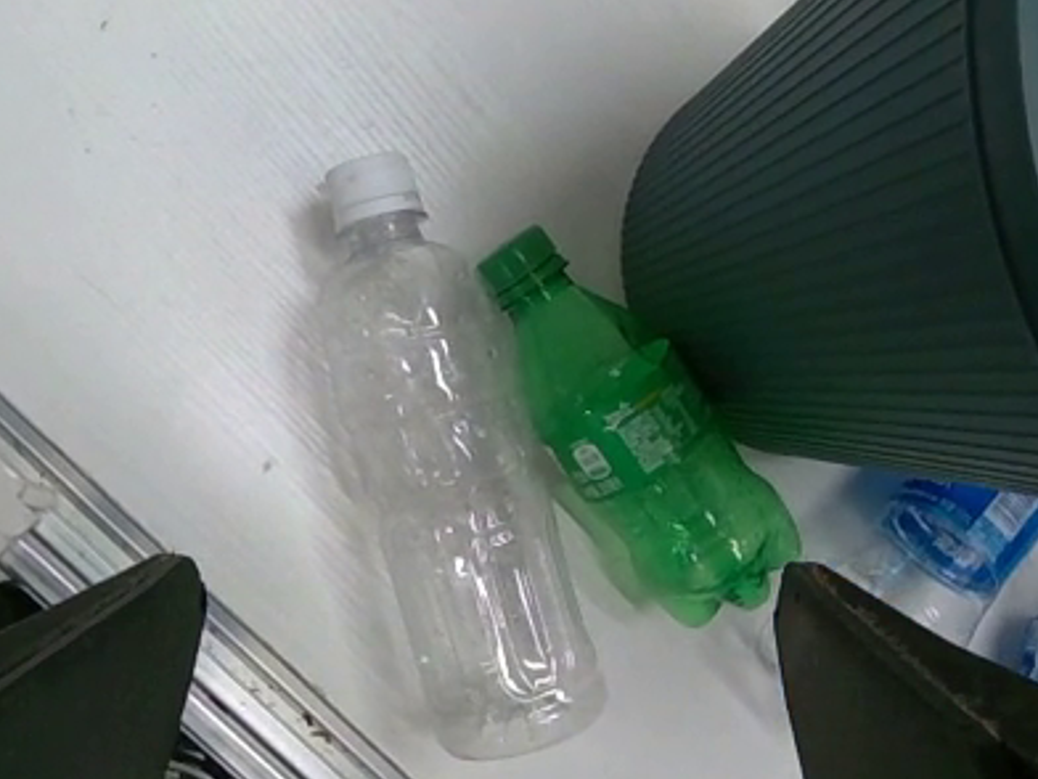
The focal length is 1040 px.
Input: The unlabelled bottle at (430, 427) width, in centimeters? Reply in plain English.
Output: Side to side, the width of the unlabelled bottle at (430, 427) is about 6.0 cm.
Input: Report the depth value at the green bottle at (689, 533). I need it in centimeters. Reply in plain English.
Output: The green bottle at (689, 533) has a depth from the camera of 37.9 cm.
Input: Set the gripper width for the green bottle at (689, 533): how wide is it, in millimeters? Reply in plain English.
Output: The physical width of the green bottle at (689, 533) comes out to 56 mm.
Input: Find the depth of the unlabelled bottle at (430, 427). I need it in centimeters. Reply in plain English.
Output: The camera is separated from the unlabelled bottle at (430, 427) by 34.9 cm.
